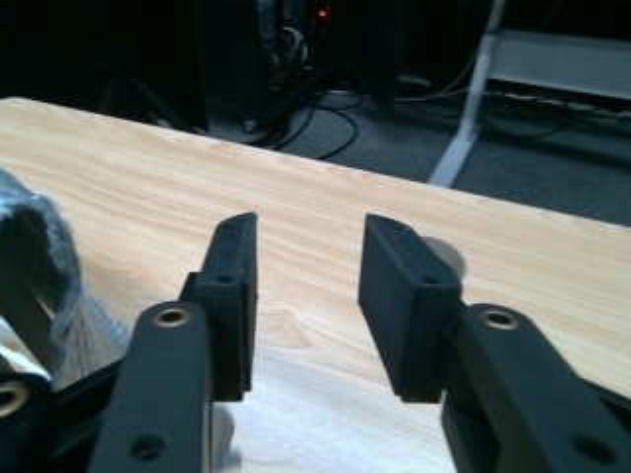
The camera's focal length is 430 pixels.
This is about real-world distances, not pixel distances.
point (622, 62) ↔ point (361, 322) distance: 1.366 meters.
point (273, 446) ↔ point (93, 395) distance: 0.161 meters.
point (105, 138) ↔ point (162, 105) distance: 1.061 meters.
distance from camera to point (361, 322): 0.255 meters.
